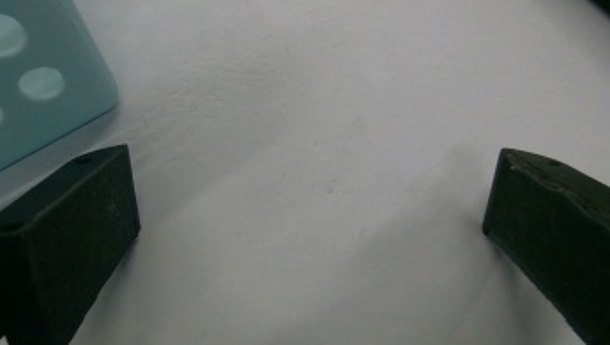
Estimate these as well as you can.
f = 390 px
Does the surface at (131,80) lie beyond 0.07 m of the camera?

yes

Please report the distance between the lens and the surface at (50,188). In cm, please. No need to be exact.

7 cm, roughly.

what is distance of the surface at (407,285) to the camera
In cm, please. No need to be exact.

Maybe 9 cm.

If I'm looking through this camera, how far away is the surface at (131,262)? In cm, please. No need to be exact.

Somewhere near 9 cm.

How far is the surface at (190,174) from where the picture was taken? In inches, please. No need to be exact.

4 in.

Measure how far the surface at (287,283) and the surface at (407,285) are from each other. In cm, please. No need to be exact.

It comes to 3 cm.

